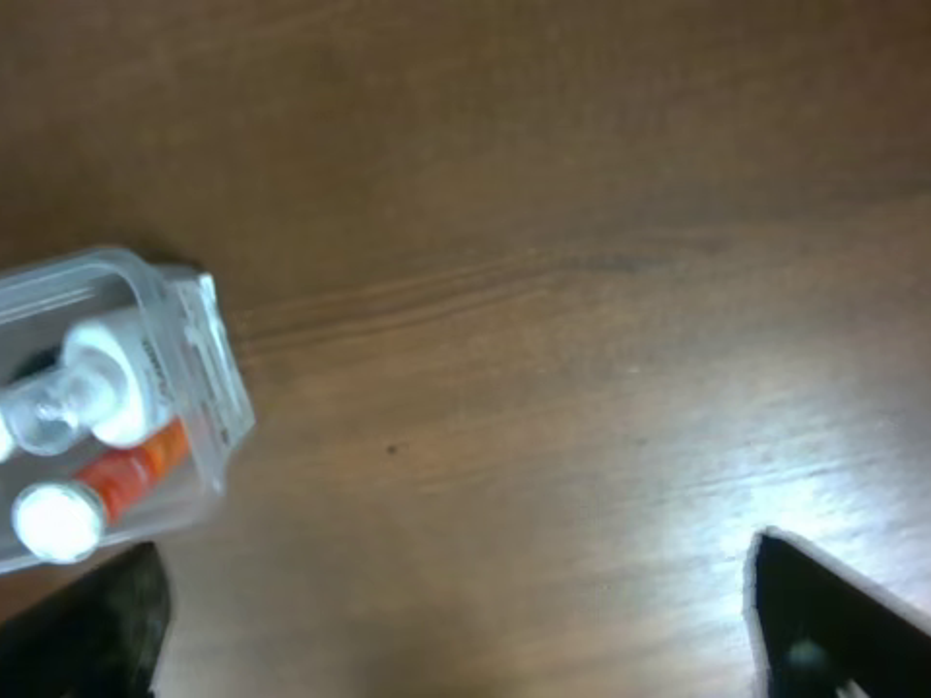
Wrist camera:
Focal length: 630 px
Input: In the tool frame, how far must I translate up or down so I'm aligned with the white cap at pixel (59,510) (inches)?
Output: Move the gripper 3.8 in down.
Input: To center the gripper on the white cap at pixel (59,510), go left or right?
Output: Left, as far as I can tell.
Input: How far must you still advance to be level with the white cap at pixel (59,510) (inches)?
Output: About 5.2 in.
